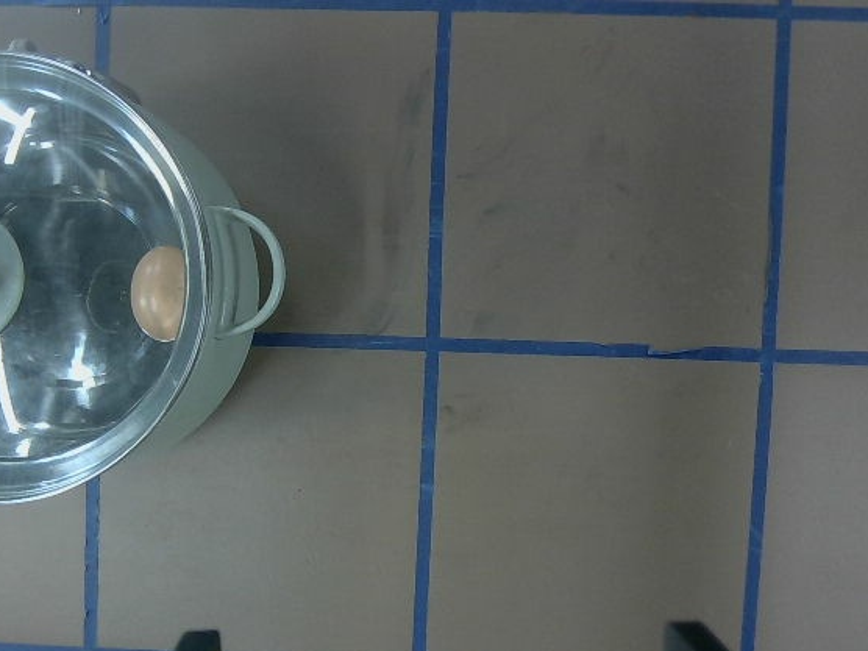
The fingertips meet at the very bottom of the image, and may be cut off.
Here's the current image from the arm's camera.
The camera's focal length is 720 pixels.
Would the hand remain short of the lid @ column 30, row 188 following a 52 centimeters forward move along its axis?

No

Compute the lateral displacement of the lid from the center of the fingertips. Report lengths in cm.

Left: 23.8 centimeters

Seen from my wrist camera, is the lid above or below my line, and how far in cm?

Up: 14.9 centimeters

